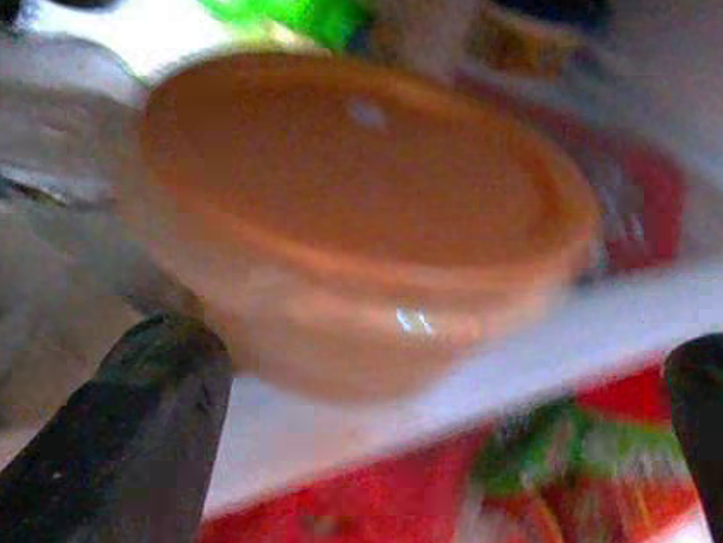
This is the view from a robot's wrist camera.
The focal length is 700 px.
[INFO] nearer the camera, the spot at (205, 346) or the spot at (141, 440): The spot at (141, 440).
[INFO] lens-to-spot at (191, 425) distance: 0.08 m.
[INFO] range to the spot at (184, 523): 0.08 m.
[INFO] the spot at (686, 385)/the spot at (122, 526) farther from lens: The spot at (686, 385).
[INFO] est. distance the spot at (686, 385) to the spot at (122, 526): 0.07 m.
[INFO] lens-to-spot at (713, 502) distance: 0.09 m.
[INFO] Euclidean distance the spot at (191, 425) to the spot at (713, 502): 0.07 m.
